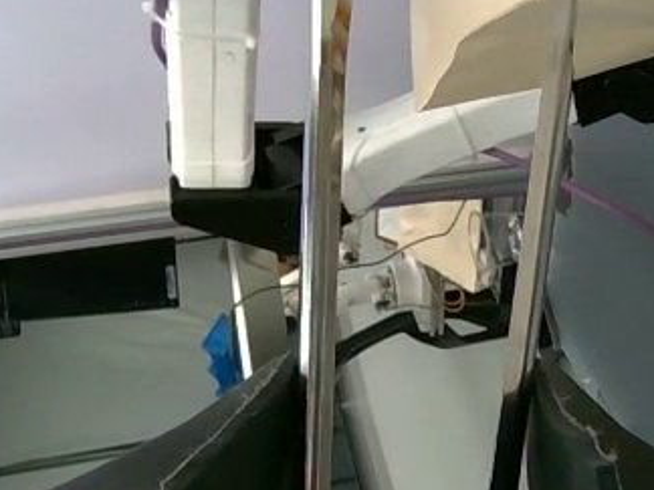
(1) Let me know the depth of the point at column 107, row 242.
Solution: About 37.7 in from the camera.
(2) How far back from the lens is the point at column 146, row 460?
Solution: 3.8 in or so.
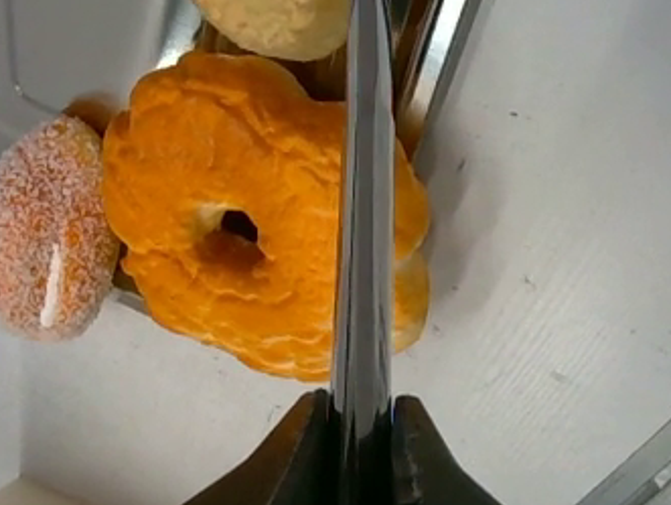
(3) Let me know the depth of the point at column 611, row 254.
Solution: About 11.4 in from the camera.
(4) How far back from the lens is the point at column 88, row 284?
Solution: 13.7 in or so.
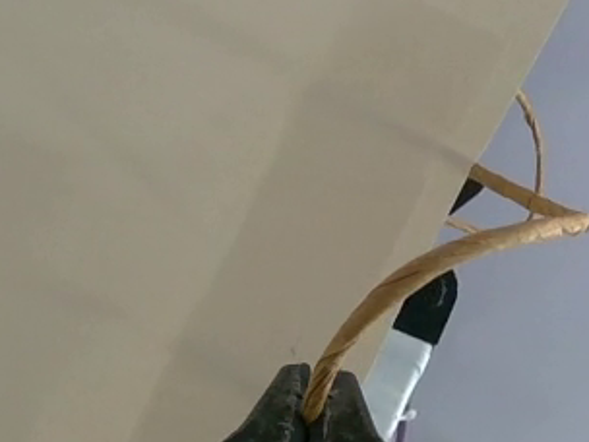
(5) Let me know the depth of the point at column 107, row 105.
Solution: About 7.7 in from the camera.
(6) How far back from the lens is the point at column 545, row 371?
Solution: 35.2 in or so.
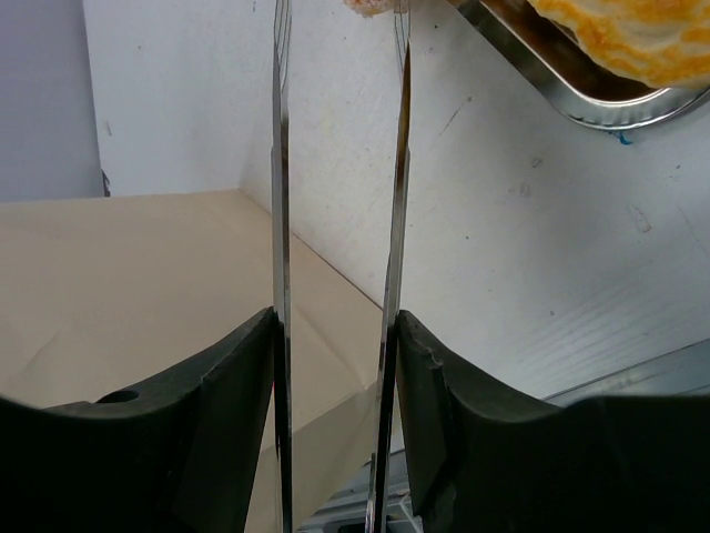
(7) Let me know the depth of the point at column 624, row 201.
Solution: About 7.4 in from the camera.
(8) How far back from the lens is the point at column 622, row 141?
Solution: 7.0 in or so.
